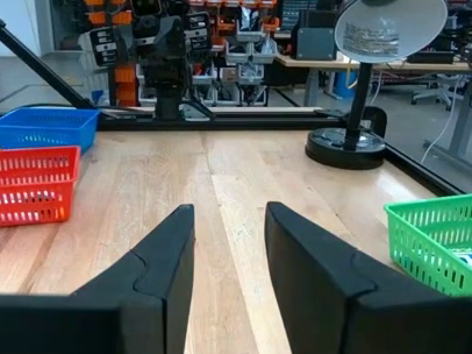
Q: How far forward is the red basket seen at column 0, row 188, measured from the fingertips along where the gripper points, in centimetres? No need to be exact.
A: about 26 centimetres
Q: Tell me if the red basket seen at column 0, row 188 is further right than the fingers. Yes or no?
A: no
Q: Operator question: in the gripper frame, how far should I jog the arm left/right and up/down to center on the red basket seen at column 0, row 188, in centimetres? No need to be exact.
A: 21 centimetres to the left / 12 centimetres down
